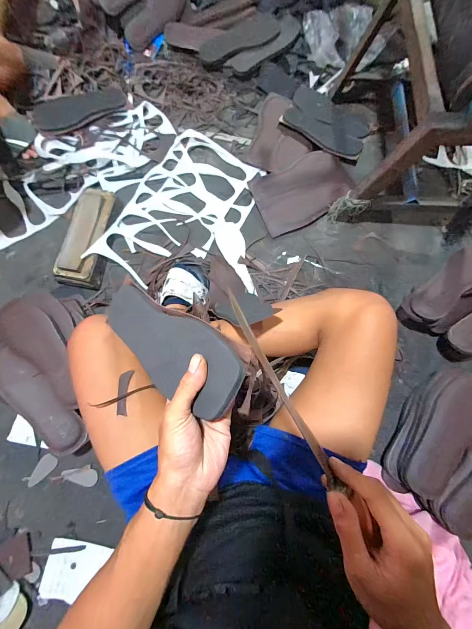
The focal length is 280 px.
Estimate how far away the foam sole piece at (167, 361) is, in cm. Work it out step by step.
Edges: (107, 310), (238, 392)
True span: about 17.8 cm
Span in pixels = sqrt((238 - 107)^2 + (392 - 310)^2) = 155 px
Depth = focal length * true span / span in pixels = 280 * 17.8 / 155 = 32.2 cm
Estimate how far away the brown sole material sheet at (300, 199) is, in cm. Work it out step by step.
Edges: (258, 210), (347, 171)
True span: about 26.2 cm
Span in pixels = sqrt((347 - 258)^2 + (210 - 171)^2) = 97 px
Depth = focal length * true span / span in pixels = 280 * 26.2 / 97 = 75.6 cm
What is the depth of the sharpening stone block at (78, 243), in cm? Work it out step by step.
Edges: (98, 189), (75, 285)
True span: about 24.4 cm
Span in pixels = sqrt((98 - 75)^2 + (285 - 189)^2) = 99 px
Depth = focal length * true span / span in pixels = 280 * 24.4 / 99 = 69.0 cm
